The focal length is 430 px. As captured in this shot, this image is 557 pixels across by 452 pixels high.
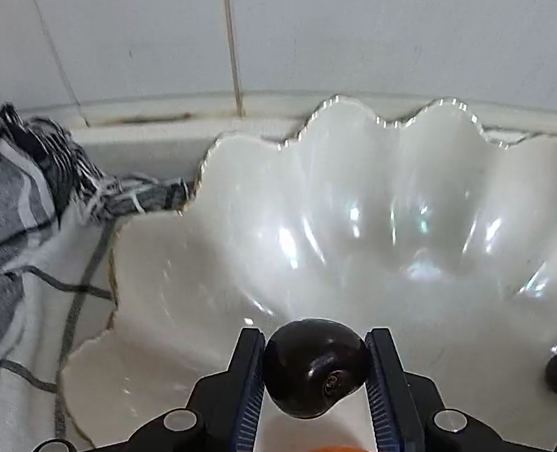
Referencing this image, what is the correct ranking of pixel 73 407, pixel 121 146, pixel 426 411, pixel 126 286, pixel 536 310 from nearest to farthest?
pixel 426 411
pixel 73 407
pixel 126 286
pixel 536 310
pixel 121 146

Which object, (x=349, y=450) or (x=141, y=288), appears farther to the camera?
(x=141, y=288)

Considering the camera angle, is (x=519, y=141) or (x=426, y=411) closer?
(x=426, y=411)

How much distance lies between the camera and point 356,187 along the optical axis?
0.219 meters

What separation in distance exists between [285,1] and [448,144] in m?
0.114

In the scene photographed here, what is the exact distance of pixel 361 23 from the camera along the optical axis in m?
0.197

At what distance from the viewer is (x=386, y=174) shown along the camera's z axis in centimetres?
22.0

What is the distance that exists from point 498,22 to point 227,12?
0.461 ft

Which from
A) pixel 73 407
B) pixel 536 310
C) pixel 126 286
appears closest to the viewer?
pixel 73 407

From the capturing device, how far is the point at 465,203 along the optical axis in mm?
222

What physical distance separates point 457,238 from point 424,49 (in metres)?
0.105

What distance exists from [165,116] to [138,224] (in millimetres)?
106

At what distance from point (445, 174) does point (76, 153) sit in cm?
21.8

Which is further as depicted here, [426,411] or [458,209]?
[458,209]

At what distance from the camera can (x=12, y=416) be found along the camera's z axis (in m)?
0.177

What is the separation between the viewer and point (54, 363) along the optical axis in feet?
0.679

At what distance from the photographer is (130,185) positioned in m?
0.246

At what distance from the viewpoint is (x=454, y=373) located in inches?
7.49

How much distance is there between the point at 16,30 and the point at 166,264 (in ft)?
0.558

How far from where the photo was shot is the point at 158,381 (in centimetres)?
16.0

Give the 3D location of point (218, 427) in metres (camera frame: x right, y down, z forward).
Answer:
(-0.012, 0.038, 0.075)

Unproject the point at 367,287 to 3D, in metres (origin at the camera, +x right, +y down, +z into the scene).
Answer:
(0.046, 0.032, 0.217)

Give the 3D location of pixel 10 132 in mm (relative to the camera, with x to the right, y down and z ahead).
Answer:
(-159, -54, 213)
